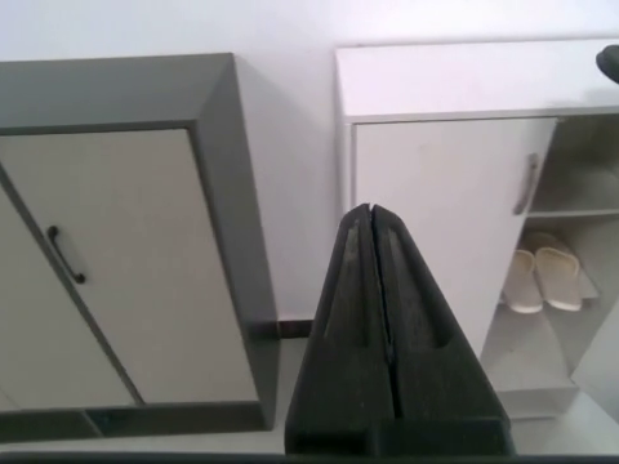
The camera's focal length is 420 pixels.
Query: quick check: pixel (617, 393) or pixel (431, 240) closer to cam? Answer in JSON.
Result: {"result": "pixel (431, 240)"}
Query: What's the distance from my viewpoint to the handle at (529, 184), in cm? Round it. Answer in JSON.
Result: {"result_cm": 59}
